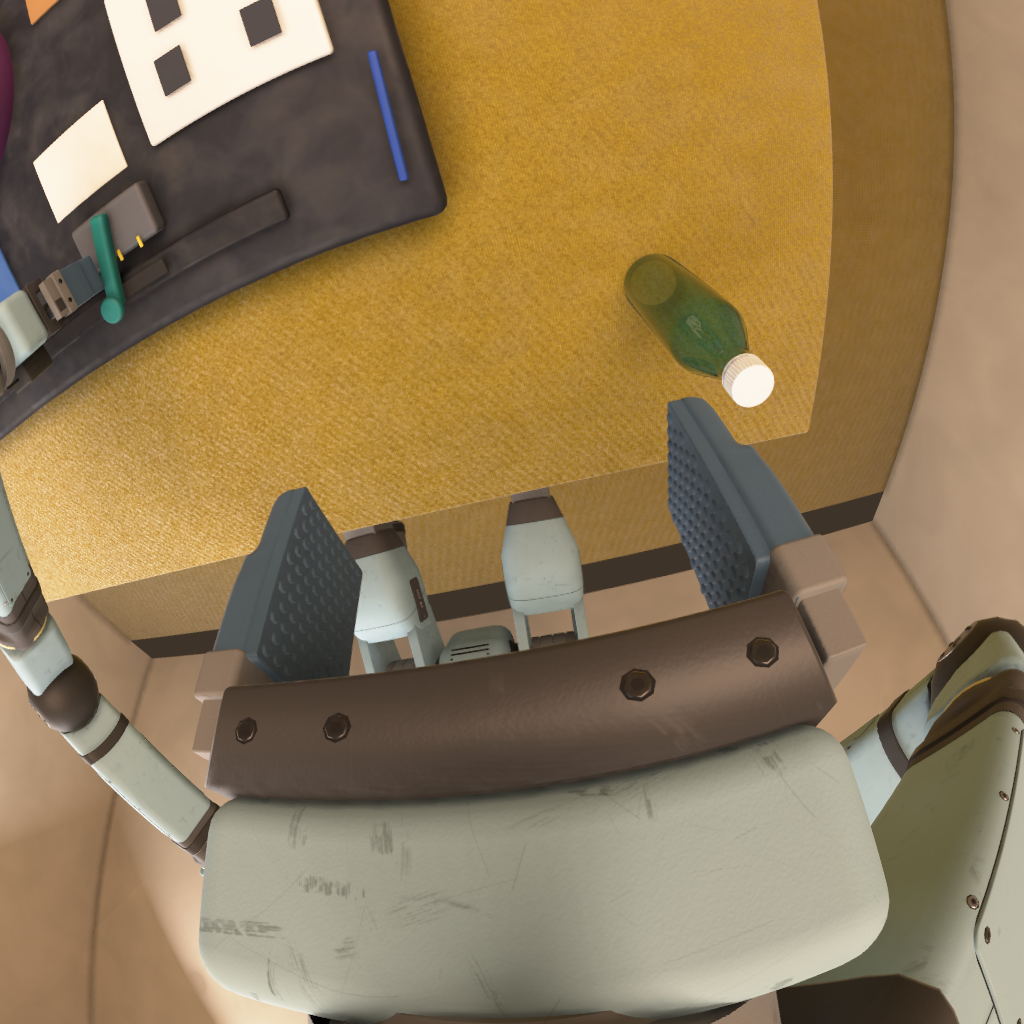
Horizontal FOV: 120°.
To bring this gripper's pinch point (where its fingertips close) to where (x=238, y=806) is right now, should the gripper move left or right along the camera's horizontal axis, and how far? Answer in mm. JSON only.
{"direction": "left", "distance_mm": 37}

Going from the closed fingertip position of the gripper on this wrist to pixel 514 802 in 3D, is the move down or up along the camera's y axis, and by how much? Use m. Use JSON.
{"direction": "down", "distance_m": 0.040}

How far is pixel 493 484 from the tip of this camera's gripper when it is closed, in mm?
499

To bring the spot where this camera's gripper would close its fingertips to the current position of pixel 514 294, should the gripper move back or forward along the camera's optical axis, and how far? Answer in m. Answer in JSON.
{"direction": "forward", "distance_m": 0.326}

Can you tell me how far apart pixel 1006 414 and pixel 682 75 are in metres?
1.55

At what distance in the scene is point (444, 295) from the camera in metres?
0.45

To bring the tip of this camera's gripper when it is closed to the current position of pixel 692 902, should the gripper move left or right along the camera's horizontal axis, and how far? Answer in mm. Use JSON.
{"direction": "right", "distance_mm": 24}

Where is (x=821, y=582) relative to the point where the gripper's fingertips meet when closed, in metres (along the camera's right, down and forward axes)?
(0.055, 0.016, -0.063)

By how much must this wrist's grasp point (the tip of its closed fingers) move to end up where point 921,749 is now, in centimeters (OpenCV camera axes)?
(18.6, 10.9, 1.3)

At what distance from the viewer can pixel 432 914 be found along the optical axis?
1.68 inches

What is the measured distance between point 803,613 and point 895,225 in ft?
5.52

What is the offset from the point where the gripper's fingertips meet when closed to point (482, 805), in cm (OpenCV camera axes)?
(0.1, 4.1, -7.8)

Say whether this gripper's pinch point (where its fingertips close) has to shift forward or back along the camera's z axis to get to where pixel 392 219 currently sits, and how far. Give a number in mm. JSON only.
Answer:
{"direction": "forward", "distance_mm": 223}

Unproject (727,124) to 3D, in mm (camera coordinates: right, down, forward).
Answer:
(206, -370, 332)

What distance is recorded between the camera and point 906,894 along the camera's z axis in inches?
2.36

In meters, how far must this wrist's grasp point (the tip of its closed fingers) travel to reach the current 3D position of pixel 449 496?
0.51

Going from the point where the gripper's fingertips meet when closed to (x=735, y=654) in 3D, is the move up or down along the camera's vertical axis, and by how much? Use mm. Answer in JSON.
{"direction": "down", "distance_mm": 23}

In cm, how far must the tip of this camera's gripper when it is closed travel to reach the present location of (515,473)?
49.0

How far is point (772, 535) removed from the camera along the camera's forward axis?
7.8 cm

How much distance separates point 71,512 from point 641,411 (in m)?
0.90
